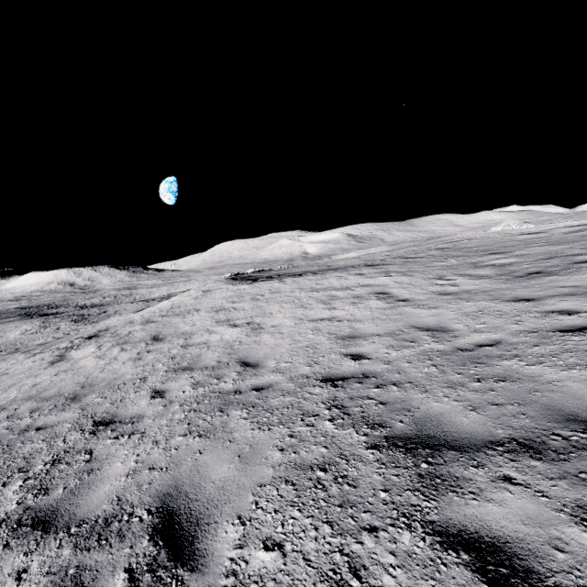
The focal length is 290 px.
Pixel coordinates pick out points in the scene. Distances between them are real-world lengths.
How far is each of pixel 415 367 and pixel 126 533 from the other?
4.30 metres

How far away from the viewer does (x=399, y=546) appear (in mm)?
1999

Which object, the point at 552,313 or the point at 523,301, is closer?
the point at 552,313

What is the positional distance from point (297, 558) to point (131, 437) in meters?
3.45

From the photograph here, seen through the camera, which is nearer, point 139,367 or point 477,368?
point 477,368

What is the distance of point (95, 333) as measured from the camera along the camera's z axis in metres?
17.1

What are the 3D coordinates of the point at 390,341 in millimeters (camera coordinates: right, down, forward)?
(2081, 1036, 6312)

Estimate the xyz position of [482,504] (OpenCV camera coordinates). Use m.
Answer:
(1.41, 1.57, 2.18)

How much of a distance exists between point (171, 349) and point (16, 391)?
4.17m

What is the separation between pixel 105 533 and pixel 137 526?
297mm

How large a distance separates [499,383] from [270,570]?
11.3ft

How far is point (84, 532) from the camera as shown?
279 centimetres

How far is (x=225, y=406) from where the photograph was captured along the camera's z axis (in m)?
4.84

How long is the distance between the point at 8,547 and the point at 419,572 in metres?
3.74

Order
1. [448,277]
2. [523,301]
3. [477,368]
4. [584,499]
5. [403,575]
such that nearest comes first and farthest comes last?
[403,575]
[584,499]
[477,368]
[523,301]
[448,277]

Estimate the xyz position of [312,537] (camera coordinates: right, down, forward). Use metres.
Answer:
(0.14, 1.82, 2.20)

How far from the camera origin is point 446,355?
5141mm

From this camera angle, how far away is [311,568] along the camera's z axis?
1.98 m

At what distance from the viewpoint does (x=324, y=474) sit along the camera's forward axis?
282 centimetres

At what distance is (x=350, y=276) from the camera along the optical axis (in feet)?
46.7

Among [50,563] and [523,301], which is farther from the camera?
[523,301]

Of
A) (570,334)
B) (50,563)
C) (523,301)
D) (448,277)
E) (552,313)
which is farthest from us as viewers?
(448,277)

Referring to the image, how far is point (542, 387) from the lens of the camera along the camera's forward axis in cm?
356
